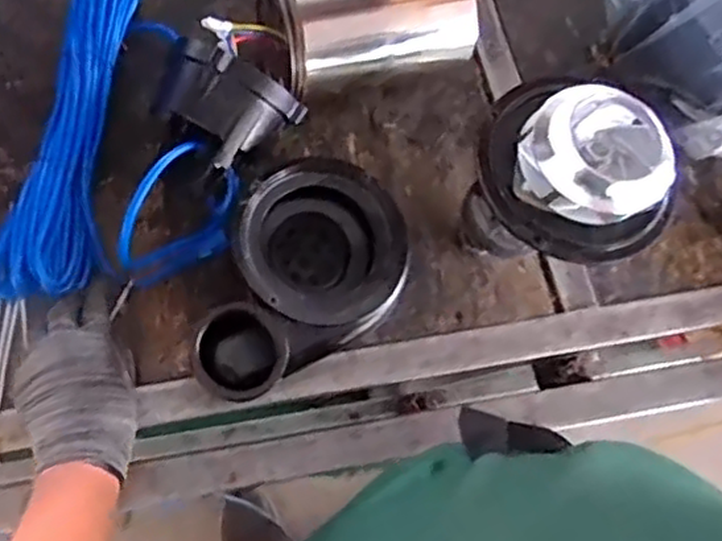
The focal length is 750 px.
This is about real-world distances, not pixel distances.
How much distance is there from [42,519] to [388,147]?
481 millimetres

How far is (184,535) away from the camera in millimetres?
1482

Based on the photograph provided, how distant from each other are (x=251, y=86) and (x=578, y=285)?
37.4cm

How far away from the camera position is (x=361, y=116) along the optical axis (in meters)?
0.787

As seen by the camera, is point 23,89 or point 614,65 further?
point 614,65

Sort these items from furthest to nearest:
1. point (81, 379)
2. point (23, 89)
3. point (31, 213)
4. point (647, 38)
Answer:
point (647, 38) → point (23, 89) → point (31, 213) → point (81, 379)

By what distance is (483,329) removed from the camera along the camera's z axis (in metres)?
0.753

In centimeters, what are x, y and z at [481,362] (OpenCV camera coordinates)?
(10.0, 8.0, 72.5)

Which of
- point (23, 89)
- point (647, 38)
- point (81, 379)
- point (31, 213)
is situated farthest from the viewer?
point (647, 38)

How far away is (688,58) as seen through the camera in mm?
762

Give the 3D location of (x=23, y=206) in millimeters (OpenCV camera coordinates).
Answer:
(-300, -56, 618)

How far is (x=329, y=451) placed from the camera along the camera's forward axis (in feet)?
2.233

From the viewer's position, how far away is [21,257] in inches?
23.73

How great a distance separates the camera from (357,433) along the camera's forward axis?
715 millimetres

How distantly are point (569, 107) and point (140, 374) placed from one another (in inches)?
16.10

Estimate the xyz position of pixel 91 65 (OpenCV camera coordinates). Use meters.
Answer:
(-0.253, -0.195, 0.660)

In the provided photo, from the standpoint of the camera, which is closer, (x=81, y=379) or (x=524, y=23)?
(x=81, y=379)

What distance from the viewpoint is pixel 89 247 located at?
2.149ft

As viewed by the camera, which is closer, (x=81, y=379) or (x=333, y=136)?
(x=81, y=379)

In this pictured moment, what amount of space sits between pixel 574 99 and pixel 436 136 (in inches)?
9.17

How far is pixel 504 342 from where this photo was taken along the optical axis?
2.441 feet

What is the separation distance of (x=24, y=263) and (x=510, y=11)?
1.904ft

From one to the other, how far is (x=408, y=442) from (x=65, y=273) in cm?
33.9
